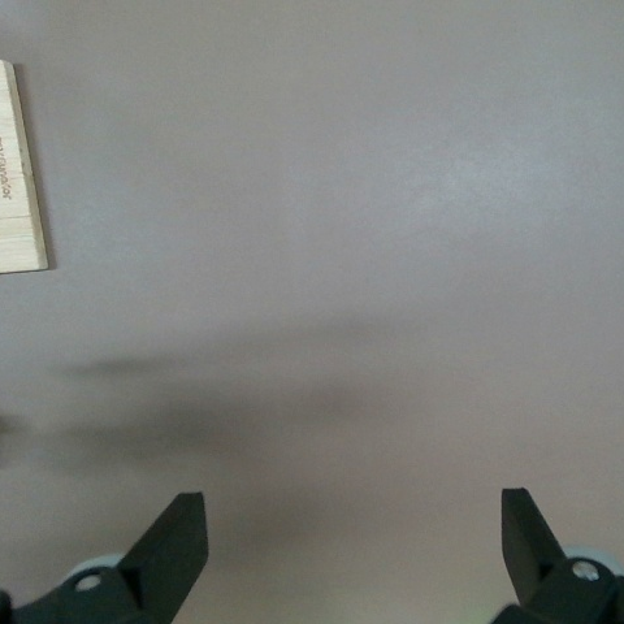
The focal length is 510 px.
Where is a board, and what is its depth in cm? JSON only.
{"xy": [5, 228], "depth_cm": 59.2}
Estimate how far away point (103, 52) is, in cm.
57.8
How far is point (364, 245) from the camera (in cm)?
60.5
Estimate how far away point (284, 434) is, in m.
0.640
